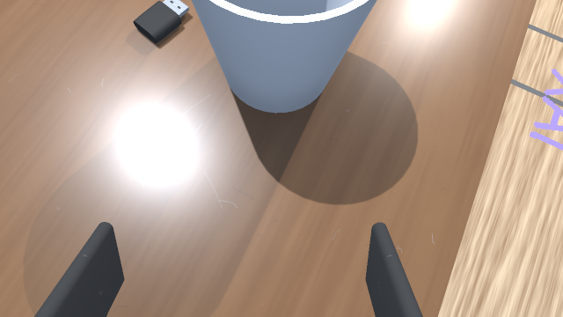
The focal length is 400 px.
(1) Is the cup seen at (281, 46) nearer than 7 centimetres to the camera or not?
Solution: Nope
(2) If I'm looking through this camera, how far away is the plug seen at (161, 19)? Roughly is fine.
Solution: 23 centimetres
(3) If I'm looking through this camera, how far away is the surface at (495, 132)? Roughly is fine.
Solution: 23 centimetres
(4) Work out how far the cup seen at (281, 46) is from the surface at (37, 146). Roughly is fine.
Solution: 15 centimetres
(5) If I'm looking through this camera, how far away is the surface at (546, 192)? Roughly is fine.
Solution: 22 centimetres
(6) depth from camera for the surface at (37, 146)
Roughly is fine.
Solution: 21 centimetres
